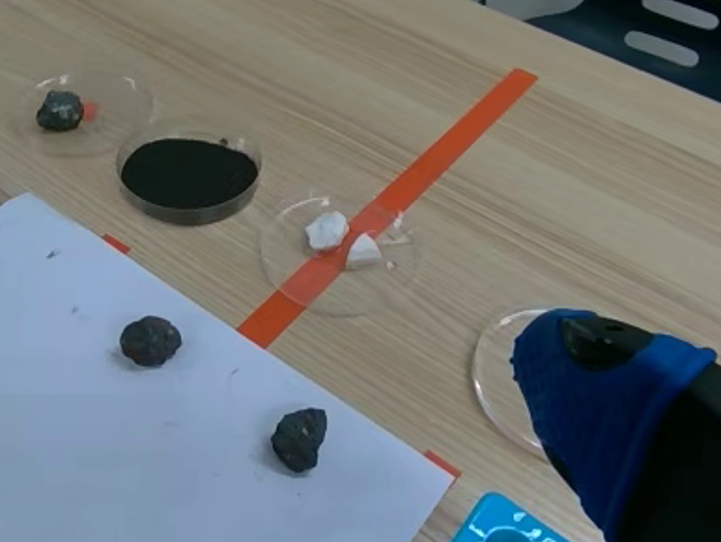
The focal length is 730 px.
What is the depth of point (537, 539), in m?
0.248
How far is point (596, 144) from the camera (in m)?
0.495
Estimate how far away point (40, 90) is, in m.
0.501
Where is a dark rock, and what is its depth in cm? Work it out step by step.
Location: (297, 436)
Edge pixels: (288, 468), (307, 409)
Size in pixels = sqrt((307 - 288)^2 + (468 - 409)^2) = 62 px
True size: about 2.8 cm
Distance from the camera = focal length * true size / size in pixels = 730 * 2.8 / 62 = 33.0 cm
